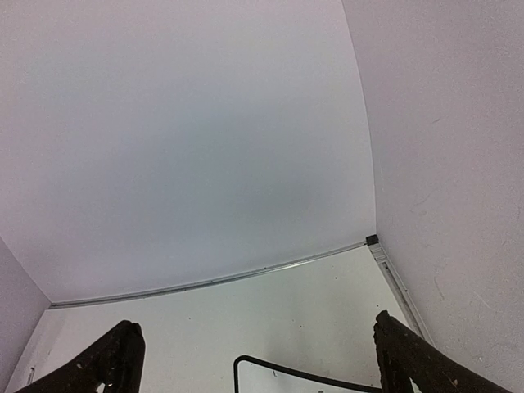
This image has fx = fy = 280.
Q: How far would my fingertips travel in a straight line to get to the whiteboard at pixel <257, 376>, in m?
A: around 0.259m
